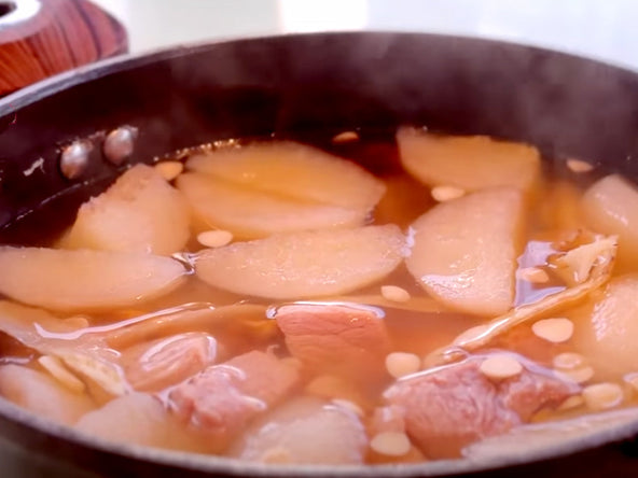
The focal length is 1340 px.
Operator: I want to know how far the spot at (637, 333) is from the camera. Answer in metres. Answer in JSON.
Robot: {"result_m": 0.370}
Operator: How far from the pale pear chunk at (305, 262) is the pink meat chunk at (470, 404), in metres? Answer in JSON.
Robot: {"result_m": 0.084}
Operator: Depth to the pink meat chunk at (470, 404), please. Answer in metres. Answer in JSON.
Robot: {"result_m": 0.343}
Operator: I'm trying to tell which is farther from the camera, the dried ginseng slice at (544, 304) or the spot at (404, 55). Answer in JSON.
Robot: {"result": "spot at (404, 55)"}
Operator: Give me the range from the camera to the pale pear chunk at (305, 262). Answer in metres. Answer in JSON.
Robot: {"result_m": 0.402}
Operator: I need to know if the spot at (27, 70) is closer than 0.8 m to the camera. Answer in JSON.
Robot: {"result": true}
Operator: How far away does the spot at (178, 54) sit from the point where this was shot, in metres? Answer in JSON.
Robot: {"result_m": 0.446}
